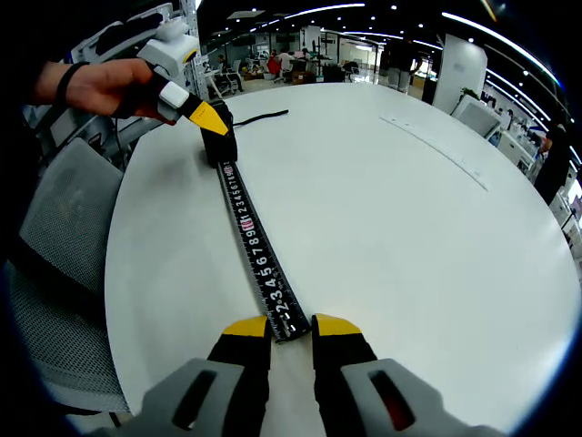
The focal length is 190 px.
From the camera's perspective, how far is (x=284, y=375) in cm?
9.9

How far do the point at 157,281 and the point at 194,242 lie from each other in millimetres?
54

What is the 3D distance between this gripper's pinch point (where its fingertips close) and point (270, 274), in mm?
35

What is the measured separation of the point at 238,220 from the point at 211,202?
5.9 cm

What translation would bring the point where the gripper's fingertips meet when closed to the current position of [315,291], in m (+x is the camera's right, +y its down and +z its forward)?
(0.012, -0.012, 0.012)

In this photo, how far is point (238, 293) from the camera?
13.8 cm

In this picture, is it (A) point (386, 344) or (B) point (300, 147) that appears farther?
(B) point (300, 147)

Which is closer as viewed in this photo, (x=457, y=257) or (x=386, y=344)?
(x=386, y=344)

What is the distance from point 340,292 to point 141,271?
0.191 meters

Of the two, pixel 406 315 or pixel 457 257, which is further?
pixel 457 257

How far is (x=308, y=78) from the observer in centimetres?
355.0

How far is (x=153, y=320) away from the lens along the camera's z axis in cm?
11.7

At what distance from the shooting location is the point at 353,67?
362.3 cm

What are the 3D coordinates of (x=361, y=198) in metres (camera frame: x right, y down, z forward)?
(0.073, -0.028, 0.198)

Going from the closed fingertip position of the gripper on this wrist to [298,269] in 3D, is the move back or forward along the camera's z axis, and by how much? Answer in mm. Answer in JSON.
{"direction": "forward", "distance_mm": 24}

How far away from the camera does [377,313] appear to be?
12.3 centimetres

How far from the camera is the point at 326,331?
0.275 feet

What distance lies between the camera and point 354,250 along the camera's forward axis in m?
0.159

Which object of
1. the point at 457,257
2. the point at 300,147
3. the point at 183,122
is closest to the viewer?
the point at 457,257

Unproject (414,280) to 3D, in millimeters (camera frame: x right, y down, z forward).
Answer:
(102, 48, 136)

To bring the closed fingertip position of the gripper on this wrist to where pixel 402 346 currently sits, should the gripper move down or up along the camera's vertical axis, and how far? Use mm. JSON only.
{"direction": "down", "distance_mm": 28}

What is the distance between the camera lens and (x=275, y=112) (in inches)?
14.31

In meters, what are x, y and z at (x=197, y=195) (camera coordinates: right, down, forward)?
(-0.118, -0.036, 0.212)

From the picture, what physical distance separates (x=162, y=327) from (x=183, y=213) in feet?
0.417

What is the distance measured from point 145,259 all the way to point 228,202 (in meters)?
0.113

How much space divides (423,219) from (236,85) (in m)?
4.779

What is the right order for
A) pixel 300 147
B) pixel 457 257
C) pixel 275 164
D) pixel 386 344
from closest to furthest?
pixel 386 344
pixel 457 257
pixel 275 164
pixel 300 147
